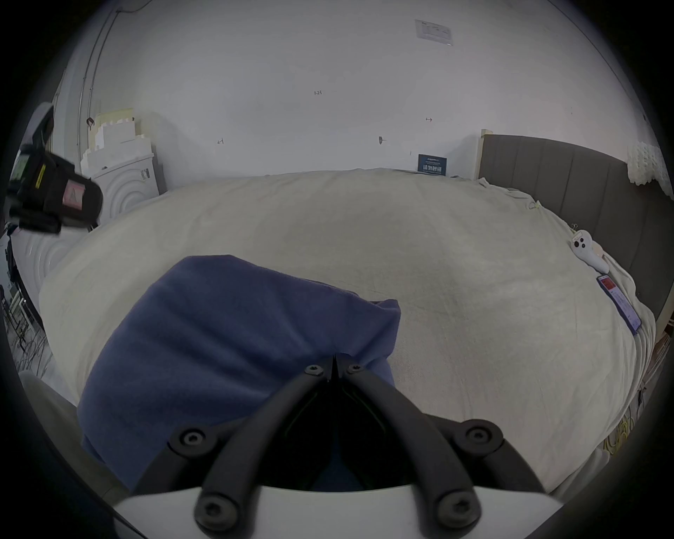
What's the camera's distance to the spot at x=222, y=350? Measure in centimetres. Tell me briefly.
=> The distance from the camera to the spot at x=222, y=350 is 11.2 cm.
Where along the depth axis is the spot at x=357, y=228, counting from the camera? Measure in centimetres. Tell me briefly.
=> In camera coordinates, the spot at x=357, y=228 has a depth of 30.2 cm.
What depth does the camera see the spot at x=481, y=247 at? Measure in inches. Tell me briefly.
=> The distance from the camera to the spot at x=481, y=247 is 10.0 in.
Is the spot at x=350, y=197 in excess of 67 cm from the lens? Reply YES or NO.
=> NO
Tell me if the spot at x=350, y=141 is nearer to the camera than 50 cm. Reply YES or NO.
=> NO
